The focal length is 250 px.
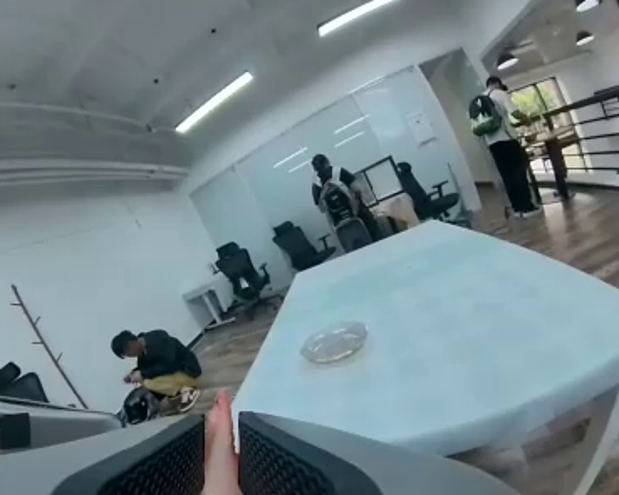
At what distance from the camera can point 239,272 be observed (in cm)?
327.8

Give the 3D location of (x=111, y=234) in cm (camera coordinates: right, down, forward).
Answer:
(-251.6, -26.0, 264.3)

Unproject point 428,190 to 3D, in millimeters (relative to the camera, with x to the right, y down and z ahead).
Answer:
(1857, -892, 4031)

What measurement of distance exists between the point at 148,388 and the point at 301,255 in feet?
8.563

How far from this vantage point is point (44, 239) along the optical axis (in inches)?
69.61

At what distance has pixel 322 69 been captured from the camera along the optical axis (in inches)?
152.28

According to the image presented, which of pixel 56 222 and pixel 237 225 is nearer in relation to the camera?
pixel 56 222

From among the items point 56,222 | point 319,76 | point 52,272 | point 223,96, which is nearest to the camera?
point 52,272

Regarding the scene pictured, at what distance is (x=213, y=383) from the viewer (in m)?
2.015

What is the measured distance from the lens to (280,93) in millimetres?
3962

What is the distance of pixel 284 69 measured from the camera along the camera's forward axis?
3.870 metres

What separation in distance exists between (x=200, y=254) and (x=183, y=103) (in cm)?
258.7

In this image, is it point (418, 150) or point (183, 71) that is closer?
point (183, 71)

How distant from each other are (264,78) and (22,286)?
4.497m

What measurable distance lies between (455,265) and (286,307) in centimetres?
60.8

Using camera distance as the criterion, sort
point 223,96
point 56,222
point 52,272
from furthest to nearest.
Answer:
point 223,96
point 56,222
point 52,272

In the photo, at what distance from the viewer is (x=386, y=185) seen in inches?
125.37

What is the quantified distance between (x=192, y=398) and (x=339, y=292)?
5.779ft

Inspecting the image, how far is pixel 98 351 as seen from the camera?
1.884 m

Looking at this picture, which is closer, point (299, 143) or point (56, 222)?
point (56, 222)

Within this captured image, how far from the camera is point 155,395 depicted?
181.8 centimetres

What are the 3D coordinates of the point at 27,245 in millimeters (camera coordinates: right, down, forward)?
(-2782, -143, 1564)

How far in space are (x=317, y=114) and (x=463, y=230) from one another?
370.0 centimetres
